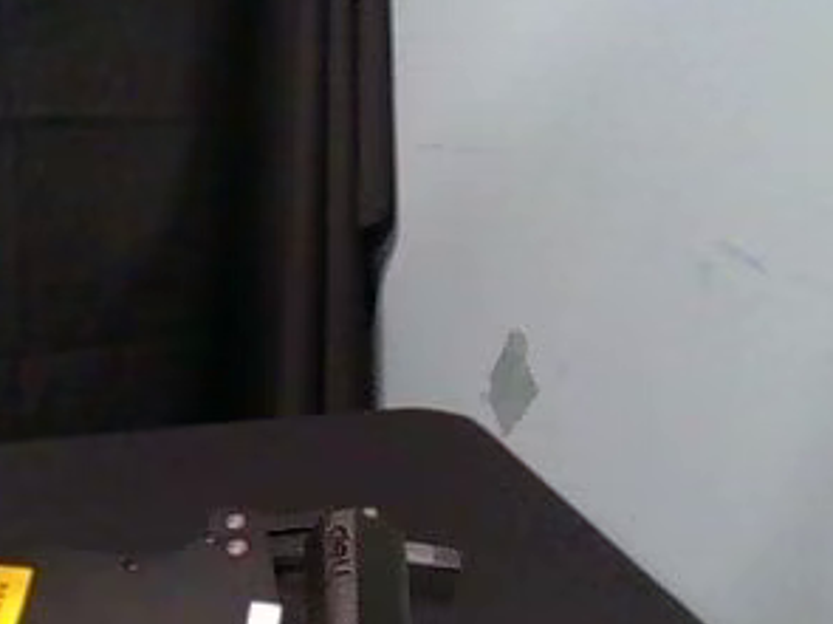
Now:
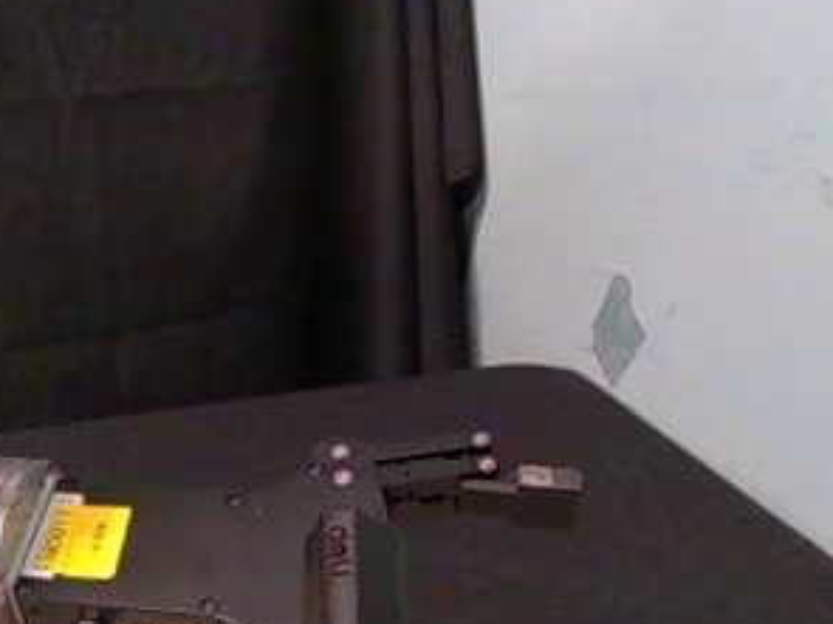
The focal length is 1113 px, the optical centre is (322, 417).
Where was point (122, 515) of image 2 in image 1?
[24, 576]
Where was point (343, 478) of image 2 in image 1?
[237, 548]
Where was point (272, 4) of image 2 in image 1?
[197, 41]
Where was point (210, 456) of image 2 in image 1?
[112, 490]
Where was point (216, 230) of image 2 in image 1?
[129, 258]
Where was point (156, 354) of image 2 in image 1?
[64, 377]
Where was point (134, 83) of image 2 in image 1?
[55, 110]
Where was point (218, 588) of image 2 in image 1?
out of view
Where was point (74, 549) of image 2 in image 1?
out of view
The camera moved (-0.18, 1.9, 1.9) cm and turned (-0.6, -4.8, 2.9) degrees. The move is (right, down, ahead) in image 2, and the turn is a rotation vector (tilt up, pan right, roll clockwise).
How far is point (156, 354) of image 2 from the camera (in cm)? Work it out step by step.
In image 1: (64, 377)
Lens distortion: small
With the camera's turn undone = (64, 377) rotated by (0.6, 4.8, -2.9) degrees = (159, 377)
Parallax in y = 377 - 354 = 23 px
Pixels from centre = 377 - 417 = -40 px
Depth = (focal length * move down - pixels from centre * move ahead) / parallax = (1113 * 1.9 - (-40) * 1.9) / 23 = (2114.7 - (-76)) / 23 = 2190.7 / 23 = 95.2 cm
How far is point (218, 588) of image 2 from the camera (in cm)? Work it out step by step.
In image 1: out of view, so can't triangulate
Estimated depth ~ 27.6 cm
